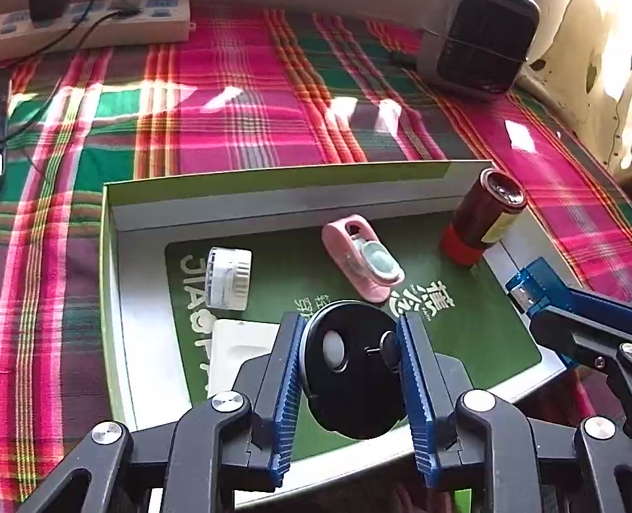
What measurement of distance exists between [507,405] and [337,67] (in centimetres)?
37.1

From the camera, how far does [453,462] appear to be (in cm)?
6.7

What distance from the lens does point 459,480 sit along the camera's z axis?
0.217 feet

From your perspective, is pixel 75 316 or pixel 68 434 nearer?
pixel 68 434

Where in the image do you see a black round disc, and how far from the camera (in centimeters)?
(353,369), 10.7 centimeters

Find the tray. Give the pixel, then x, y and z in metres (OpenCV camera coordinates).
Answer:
[284,179], at (-0.017, -0.040, 0.210)

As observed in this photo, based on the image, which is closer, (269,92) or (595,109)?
(269,92)

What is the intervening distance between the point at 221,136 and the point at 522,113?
0.36m

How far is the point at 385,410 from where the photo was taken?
4.33 inches

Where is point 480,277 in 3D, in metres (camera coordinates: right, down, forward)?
(0.101, 0.014, 0.236)

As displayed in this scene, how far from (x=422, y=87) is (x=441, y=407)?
38.5cm

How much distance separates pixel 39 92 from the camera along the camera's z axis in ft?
0.83

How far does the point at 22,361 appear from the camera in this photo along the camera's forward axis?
146 mm

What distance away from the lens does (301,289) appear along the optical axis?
203mm

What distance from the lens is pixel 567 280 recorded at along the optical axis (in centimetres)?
20.9

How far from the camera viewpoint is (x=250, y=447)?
73mm

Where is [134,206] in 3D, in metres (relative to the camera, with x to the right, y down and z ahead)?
(-0.092, -0.024, 0.189)

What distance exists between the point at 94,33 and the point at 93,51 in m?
0.02

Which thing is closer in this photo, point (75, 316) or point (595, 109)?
point (75, 316)
